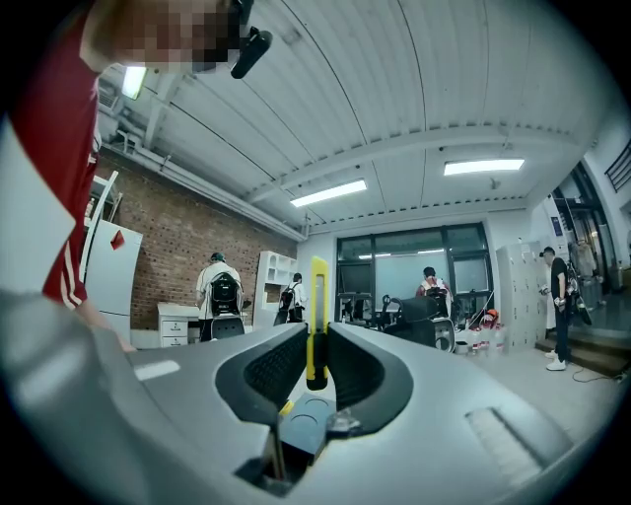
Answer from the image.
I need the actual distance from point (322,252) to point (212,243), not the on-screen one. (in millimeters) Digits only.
2513
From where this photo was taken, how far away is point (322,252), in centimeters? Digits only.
382.7
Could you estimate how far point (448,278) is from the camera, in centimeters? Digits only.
249.5
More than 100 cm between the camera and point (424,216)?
Yes.
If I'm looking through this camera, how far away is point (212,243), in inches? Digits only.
87.0
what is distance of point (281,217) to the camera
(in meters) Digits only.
3.603
